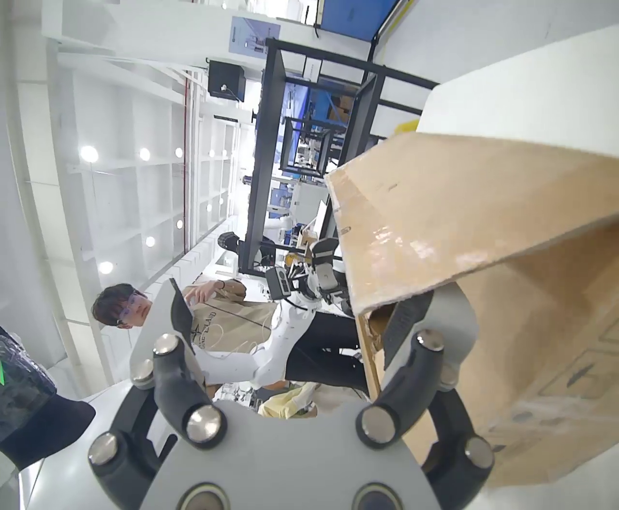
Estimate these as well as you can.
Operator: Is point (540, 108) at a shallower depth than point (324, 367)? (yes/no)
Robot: Yes.
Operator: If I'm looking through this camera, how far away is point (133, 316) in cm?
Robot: 104.6 cm.
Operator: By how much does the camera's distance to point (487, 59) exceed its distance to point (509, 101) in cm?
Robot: 87.4 cm.
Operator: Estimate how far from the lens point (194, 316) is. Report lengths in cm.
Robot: 104.7 cm.
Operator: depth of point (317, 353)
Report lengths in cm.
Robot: 102.0 cm.
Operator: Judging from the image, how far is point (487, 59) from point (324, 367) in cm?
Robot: 187.9 cm.
